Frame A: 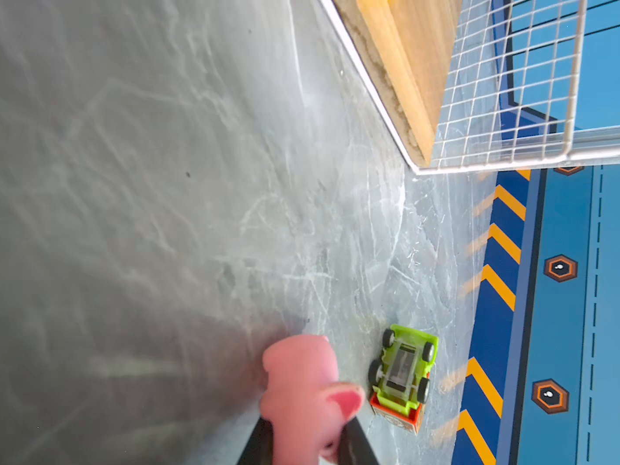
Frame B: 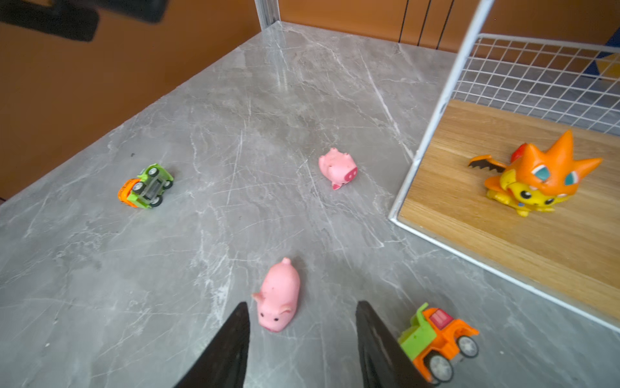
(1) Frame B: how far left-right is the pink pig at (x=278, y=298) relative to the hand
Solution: left: 1.6 cm
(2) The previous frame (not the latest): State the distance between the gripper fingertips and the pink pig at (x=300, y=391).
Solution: 1.6 cm
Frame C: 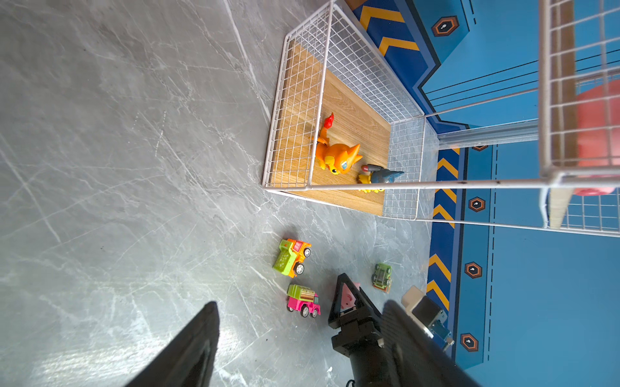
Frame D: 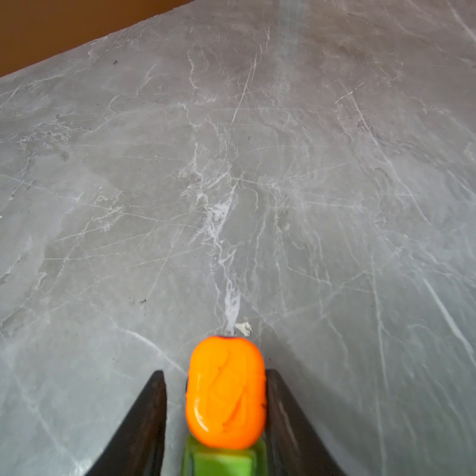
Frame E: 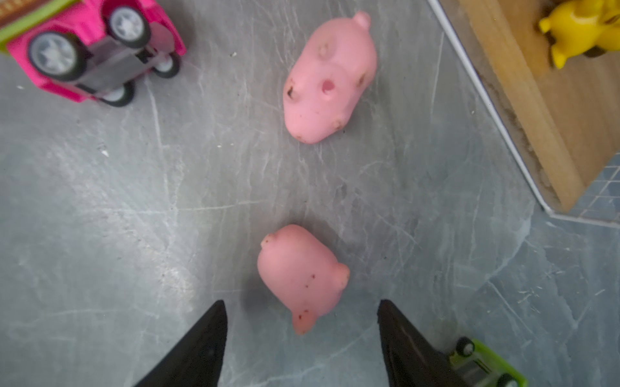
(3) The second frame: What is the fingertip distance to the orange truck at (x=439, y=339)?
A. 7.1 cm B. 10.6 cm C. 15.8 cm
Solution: B.
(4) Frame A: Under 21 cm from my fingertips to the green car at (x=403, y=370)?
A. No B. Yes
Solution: B.
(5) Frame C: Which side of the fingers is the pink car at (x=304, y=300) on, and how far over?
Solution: right: 0.5 cm
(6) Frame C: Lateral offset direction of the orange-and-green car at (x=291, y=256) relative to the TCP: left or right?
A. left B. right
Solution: A.
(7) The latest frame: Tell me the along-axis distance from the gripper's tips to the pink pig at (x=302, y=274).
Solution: 0.5 cm
